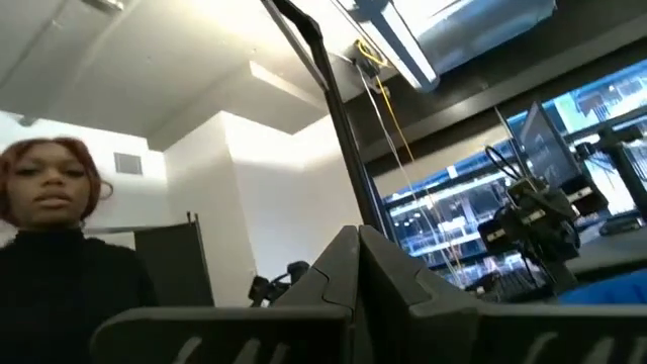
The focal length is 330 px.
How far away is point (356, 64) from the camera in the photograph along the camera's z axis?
3551 mm

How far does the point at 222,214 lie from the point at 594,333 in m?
3.415

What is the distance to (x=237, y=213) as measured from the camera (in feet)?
10.454

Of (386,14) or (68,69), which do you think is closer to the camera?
(386,14)

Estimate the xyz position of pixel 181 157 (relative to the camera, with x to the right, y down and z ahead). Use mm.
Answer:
(-1636, -283, 3620)

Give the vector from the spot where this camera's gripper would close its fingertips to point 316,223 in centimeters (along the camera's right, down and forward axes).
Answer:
(-15.7, 45.9, 372.4)

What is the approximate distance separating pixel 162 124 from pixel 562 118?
4165mm

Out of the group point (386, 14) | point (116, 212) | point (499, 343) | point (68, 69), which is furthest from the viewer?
point (116, 212)

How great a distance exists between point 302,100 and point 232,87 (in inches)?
31.03

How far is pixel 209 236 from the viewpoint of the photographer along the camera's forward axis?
329.6 cm

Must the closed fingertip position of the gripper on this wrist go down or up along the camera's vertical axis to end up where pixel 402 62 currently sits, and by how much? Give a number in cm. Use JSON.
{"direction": "up", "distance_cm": 93.4}

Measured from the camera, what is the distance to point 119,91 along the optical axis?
9.658 feet

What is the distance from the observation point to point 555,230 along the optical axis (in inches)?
22.22

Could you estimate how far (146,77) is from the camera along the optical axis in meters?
2.880

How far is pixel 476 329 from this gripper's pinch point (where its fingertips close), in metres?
0.073

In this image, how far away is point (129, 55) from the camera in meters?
2.635

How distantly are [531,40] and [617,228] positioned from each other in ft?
9.089

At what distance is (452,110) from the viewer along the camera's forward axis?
3624 mm

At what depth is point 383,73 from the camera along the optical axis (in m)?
3.834

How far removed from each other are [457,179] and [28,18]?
396.6 cm

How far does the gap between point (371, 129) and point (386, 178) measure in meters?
0.625

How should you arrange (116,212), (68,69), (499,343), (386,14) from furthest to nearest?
(116,212) > (68,69) > (386,14) > (499,343)

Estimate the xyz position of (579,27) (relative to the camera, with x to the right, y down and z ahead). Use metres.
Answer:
(2.422, -1.502, 3.151)

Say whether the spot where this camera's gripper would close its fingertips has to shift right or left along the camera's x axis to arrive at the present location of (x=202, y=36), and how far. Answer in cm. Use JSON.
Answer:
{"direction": "left", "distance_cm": 104.8}

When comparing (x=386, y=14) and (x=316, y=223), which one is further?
(x=316, y=223)

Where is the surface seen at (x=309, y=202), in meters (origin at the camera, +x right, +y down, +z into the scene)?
(-0.234, 0.236, 3.927)
